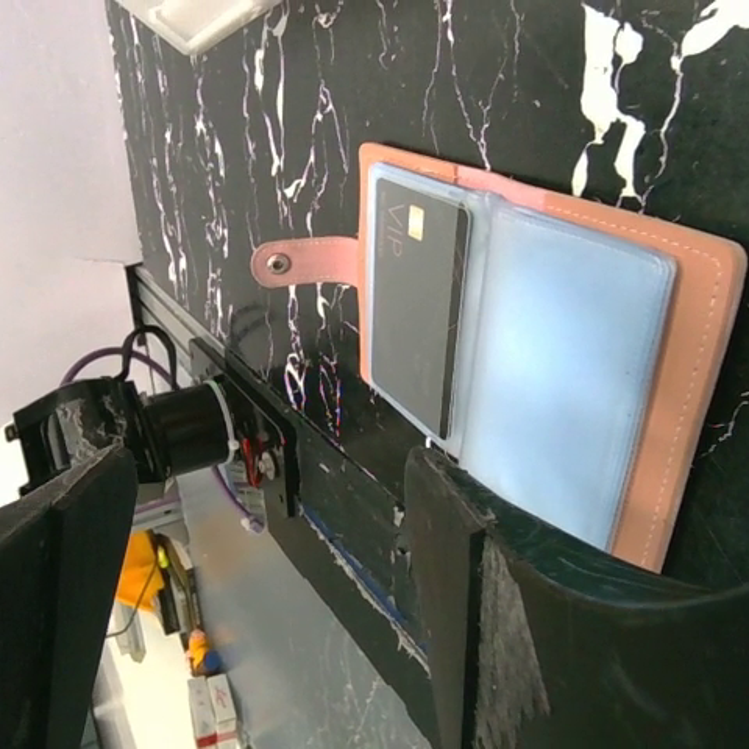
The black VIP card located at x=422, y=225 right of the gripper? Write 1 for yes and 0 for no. 1
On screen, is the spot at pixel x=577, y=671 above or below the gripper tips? below
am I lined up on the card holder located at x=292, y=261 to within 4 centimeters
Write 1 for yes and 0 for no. 0
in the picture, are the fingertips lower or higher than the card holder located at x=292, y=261 lower
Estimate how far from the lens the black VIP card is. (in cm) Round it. 23
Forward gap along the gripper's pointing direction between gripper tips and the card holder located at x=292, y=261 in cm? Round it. 15
